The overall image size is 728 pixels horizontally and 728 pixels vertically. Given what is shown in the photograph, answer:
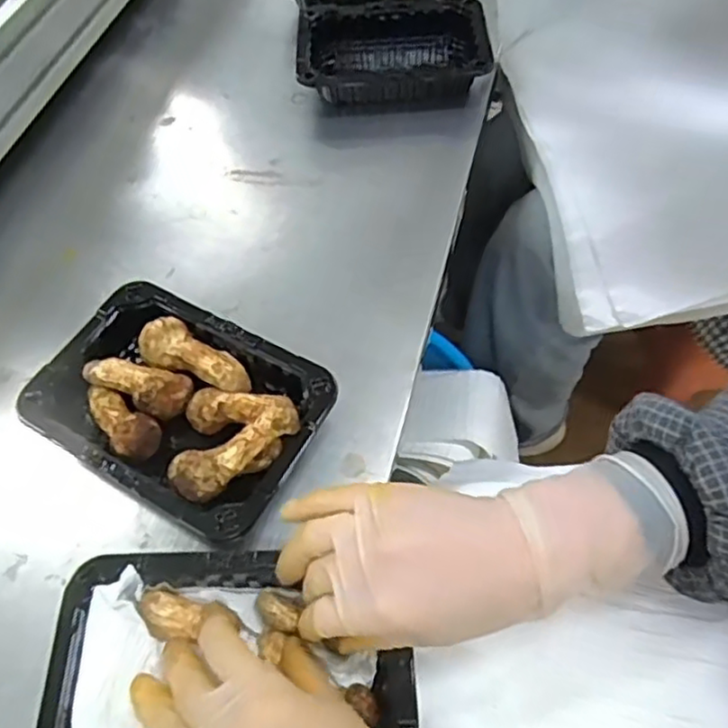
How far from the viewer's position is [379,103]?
0.65 metres

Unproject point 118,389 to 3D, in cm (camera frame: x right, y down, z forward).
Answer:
(-17.0, 1.7, 46.6)

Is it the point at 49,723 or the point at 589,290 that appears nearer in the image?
the point at 49,723

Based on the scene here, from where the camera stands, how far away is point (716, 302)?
579 millimetres

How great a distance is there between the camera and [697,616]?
14.23 inches

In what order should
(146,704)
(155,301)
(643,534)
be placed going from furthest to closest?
(155,301), (146,704), (643,534)

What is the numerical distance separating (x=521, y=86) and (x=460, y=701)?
543 mm

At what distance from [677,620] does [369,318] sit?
11.09 inches

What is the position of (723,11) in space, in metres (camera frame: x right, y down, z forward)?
(0.373, -0.366, 0.662)

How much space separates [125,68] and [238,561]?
0.59m

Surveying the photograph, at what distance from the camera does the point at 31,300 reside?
0.56 metres

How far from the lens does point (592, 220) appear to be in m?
0.59

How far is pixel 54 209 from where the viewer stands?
0.61 m

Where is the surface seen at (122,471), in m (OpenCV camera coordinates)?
(-0.148, 0.065, 0.412)

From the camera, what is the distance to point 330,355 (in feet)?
1.64

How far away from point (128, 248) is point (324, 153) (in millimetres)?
201

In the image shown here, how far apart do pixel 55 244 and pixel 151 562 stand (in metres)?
0.33

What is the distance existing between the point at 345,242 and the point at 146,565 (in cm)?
29.5

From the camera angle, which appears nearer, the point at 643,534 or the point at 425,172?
the point at 643,534

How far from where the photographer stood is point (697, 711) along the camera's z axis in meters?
0.33

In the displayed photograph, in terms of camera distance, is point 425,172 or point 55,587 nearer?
point 55,587

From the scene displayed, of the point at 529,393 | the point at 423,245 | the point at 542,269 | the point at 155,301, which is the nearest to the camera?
the point at 155,301

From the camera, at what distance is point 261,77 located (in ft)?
2.29
